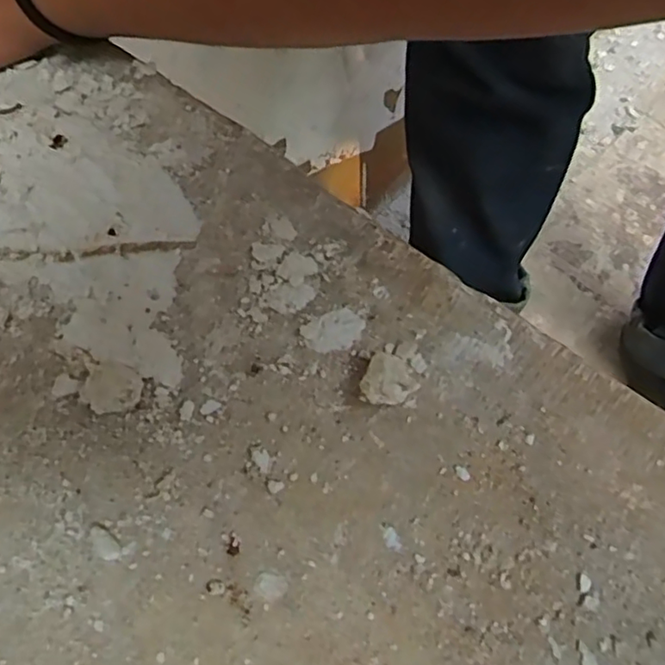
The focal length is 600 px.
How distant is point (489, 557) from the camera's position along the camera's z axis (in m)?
0.106

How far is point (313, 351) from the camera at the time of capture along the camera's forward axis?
0.420 ft

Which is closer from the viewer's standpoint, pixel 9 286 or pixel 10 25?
pixel 9 286

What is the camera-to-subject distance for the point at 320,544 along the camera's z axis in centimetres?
10.8

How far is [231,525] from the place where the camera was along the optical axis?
0.111m

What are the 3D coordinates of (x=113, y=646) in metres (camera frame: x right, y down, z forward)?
(-0.037, 0.053, 0.102)

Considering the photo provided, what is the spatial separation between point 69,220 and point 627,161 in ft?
2.892

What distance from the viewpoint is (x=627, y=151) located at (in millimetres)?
859

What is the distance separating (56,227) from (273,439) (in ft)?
0.259

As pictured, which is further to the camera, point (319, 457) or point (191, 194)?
point (191, 194)

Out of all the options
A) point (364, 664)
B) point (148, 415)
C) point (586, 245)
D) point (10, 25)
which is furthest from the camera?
point (586, 245)

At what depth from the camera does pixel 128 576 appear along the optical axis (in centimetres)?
10.7

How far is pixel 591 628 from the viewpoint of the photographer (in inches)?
3.96

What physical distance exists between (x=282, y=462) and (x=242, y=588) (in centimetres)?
2.3

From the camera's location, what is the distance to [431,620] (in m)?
0.102

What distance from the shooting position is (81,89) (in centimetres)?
17.3

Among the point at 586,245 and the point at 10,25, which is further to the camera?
the point at 586,245

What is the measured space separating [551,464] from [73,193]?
5.08 inches

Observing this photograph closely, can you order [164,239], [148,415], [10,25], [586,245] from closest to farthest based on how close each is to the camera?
[148,415] < [164,239] < [10,25] < [586,245]

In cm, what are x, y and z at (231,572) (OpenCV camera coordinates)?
(-1.8, 4.2, 10.7)

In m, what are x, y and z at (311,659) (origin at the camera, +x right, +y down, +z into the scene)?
(-0.003, 0.054, 0.100)

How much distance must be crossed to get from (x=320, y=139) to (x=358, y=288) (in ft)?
1.657

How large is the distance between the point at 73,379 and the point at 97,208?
0.154ft
